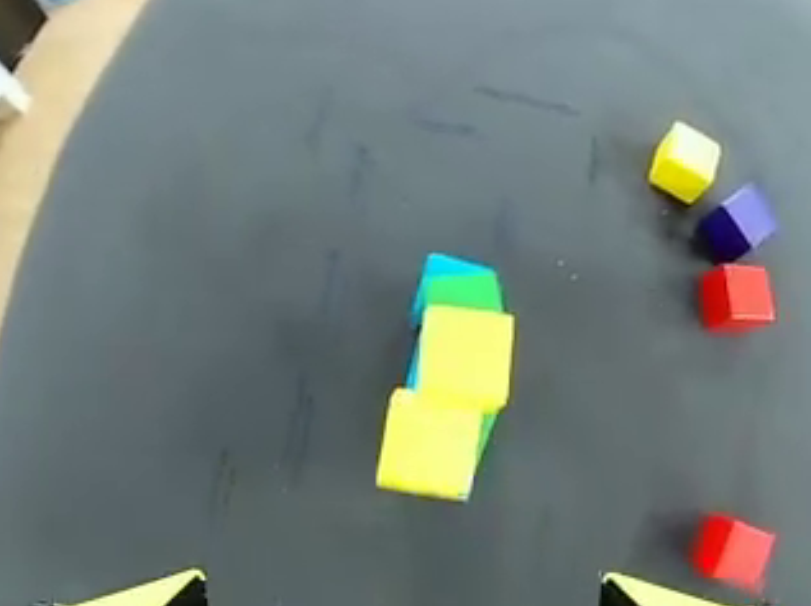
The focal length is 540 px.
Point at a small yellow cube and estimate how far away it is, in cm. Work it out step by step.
Pixel: (464, 361)
Edge pixels: (460, 403), (470, 311)
Size in pixels = √((470 - 460)² + (403 - 311)²) = 93 px
Physical size ≈ 3.1 cm
Distance from the camera = focal length · physical size / size in pixels = 540 · 3.1 / 93 = 18.0 cm
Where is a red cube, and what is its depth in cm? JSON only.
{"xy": [730, 551], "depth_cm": 22.0}
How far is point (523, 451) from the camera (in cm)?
26.0
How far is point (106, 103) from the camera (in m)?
0.30
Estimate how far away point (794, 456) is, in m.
0.25
